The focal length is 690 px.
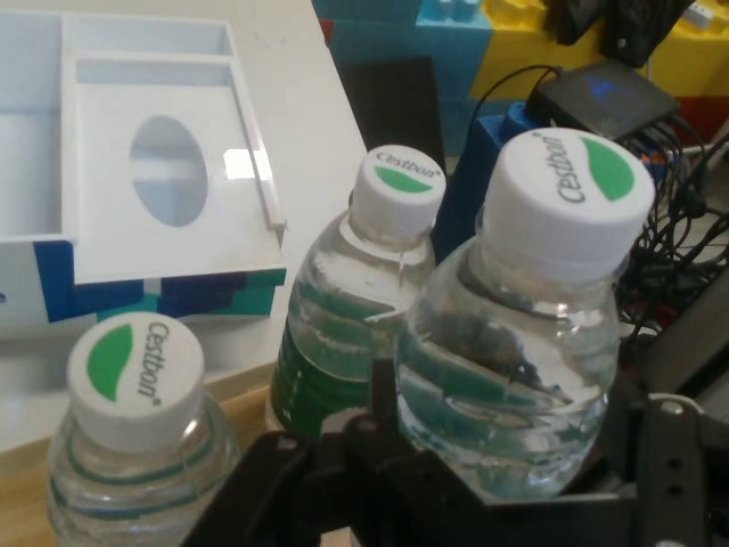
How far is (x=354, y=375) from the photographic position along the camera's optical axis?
0.289 m

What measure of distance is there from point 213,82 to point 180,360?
0.311 m

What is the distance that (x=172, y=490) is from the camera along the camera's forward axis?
0.618 ft

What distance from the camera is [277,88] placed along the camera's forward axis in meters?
0.578

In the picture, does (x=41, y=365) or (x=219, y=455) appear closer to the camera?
(x=219, y=455)

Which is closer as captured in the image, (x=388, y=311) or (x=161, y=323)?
(x=161, y=323)

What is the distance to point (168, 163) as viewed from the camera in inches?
18.92

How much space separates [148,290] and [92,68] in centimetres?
16.8

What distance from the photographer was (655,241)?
1.059 metres

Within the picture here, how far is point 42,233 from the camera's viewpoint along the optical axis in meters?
0.424

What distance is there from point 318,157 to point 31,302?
24.5 centimetres

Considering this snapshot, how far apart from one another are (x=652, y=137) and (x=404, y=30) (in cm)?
45.5

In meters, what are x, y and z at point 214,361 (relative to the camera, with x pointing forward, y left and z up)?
(0.394, 0.086, -0.051)

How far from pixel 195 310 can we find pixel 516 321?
281 millimetres

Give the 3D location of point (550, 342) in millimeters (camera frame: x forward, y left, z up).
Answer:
(150, -40, -15)

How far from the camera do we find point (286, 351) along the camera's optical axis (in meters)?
0.314

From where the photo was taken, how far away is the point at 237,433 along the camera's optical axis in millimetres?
368

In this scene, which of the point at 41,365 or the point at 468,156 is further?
the point at 468,156

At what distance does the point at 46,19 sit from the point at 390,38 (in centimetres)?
84.2

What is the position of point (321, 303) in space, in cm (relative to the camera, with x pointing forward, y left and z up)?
(27.3, 1.7, -1.2)

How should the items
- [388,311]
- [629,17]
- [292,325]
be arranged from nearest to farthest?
[388,311] < [292,325] < [629,17]

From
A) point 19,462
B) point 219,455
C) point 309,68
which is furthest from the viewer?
point 309,68

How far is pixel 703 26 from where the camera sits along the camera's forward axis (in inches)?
57.34
